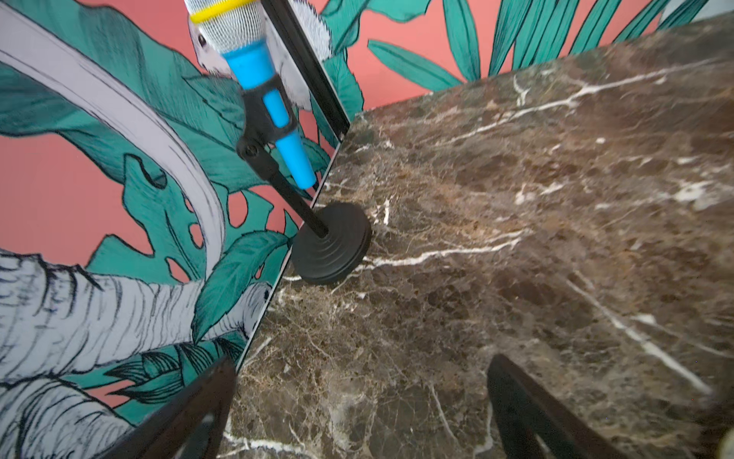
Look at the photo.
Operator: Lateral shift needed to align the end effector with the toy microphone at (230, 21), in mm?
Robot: 86 mm left
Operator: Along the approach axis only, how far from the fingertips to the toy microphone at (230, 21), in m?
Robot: 0.158 m
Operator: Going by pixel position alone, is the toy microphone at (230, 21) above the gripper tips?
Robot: yes
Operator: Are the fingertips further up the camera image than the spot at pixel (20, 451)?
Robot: yes
